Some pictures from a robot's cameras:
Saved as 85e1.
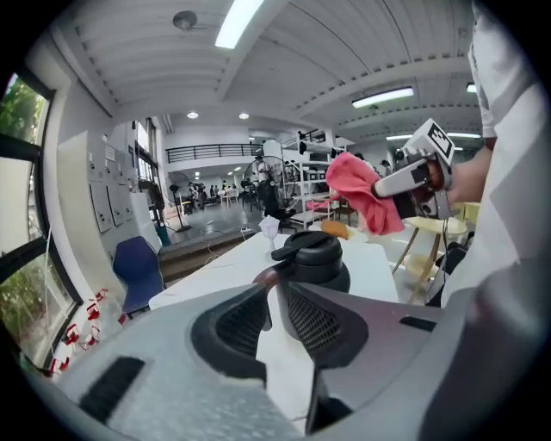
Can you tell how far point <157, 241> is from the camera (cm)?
177.5 cm
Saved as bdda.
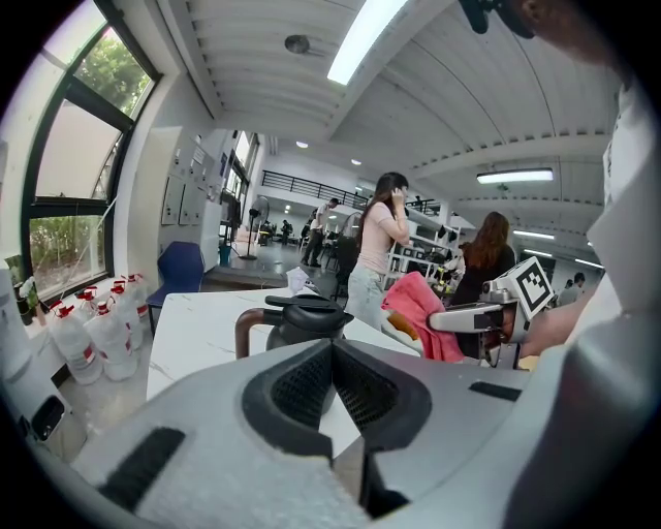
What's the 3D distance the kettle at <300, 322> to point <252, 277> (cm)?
246.3 cm
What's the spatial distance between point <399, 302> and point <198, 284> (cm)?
161.4 cm
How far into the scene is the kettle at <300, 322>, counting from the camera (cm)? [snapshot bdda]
18.7 cm
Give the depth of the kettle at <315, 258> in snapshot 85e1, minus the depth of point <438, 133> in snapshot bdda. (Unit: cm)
-143.0 cm
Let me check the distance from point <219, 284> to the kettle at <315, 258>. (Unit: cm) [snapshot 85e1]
39.0 cm
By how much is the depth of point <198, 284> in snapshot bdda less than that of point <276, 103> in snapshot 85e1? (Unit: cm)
120.3 cm
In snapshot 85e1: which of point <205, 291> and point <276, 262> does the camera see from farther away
point <276, 262>
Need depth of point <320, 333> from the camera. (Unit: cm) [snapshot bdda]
18.5 cm
